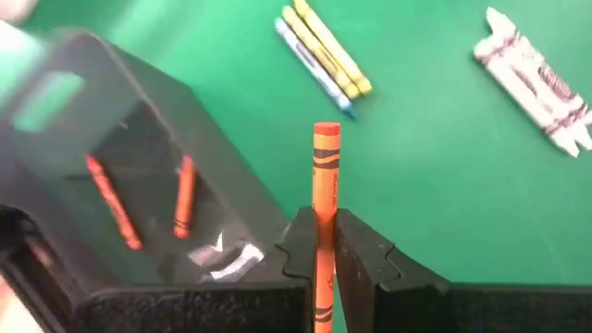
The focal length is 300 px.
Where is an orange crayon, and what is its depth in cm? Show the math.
Location: (95, 167)
Endpoints: (88, 154), (137, 249)
Apparent span = √((137 - 88)² + (249 - 154)²) = 107 px
Physical span ≈ 9.0 cm
Distance = focal length × physical span / apparent span = 300 × 9.0 / 107 = 25.2 cm
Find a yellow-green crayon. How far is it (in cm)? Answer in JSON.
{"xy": [327, 40], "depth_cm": 21.1}
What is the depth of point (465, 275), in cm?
21.3
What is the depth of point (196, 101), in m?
0.23
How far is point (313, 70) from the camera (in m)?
0.22
